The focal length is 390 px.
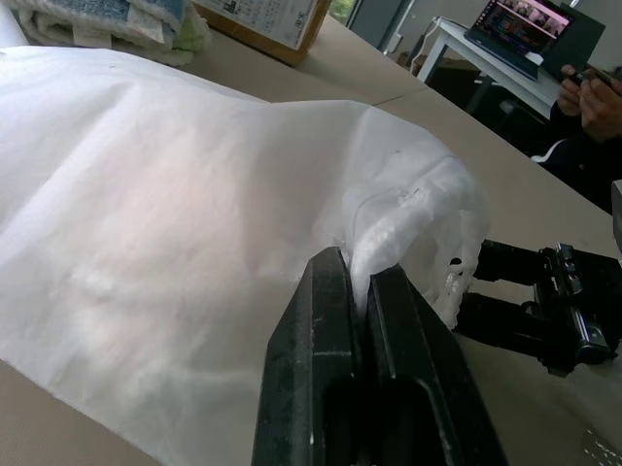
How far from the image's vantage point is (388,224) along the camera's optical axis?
0.079 metres

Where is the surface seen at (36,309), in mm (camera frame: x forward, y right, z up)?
(97, -70, -19)

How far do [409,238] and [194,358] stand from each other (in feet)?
0.186

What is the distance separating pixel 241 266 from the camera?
98mm

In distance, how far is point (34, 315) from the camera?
3.83 inches

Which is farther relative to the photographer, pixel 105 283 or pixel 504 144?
pixel 504 144

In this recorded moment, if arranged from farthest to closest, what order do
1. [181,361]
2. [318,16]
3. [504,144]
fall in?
[504,144] > [318,16] > [181,361]

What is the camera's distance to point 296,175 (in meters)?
0.108

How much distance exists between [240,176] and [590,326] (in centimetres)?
15.3

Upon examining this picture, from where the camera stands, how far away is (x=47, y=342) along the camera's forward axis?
97 mm

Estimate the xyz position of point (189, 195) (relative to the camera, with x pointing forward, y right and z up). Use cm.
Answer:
(10.3, -3.3, 1.1)

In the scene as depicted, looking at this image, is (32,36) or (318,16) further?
(318,16)

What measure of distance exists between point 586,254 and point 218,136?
0.562 ft

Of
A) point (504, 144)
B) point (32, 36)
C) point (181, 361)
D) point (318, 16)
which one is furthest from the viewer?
point (504, 144)

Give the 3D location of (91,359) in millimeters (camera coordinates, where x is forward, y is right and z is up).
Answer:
(93, -54, -30)

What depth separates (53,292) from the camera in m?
0.098

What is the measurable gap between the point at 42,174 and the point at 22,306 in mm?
38

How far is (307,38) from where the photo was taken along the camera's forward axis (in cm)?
39.9

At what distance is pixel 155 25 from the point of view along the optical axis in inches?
10.73

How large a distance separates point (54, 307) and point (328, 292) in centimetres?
7.4

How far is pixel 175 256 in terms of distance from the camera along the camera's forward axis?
97 millimetres

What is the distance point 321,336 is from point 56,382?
7.6 centimetres

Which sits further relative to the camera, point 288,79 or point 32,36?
point 288,79
